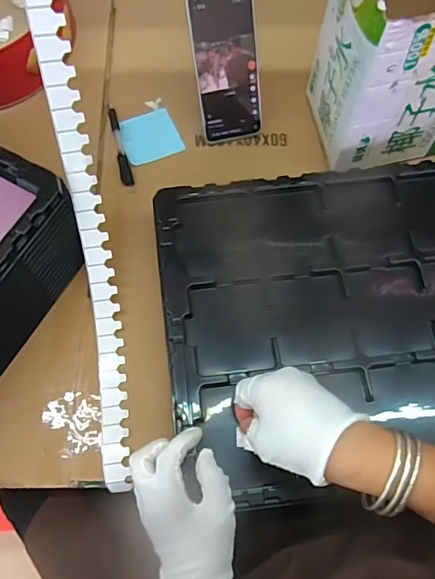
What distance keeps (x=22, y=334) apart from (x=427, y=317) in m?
0.439

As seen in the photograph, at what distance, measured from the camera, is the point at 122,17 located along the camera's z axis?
28.12 inches

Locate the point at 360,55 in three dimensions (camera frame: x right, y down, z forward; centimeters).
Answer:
(14.1, -23.1, 47.1)

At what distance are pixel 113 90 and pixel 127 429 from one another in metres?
0.473

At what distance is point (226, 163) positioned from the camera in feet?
2.019

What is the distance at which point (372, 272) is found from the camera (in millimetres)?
485

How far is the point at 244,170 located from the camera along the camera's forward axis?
2.004 feet

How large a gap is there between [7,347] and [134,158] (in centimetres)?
28.9

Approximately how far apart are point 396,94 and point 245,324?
287mm

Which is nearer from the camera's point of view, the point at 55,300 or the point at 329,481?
the point at 329,481

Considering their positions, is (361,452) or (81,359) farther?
(81,359)

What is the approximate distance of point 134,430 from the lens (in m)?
0.474

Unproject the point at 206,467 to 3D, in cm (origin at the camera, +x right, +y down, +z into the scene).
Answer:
(-0.9, 15.7, 38.8)

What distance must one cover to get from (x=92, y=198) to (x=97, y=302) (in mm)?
114

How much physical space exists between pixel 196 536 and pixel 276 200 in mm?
350

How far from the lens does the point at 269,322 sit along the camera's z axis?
0.468m

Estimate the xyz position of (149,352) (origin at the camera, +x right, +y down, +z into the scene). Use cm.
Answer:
(-7.8, 7.3, 51.1)

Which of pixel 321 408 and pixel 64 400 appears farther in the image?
pixel 64 400

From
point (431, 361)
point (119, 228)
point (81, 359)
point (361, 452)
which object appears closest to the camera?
point (361, 452)

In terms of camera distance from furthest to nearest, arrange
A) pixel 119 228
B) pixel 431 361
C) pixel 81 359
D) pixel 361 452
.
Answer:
pixel 119 228 → pixel 81 359 → pixel 431 361 → pixel 361 452

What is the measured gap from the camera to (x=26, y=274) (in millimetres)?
488

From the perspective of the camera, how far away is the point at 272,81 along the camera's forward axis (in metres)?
0.652

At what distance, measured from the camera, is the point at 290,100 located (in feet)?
2.125
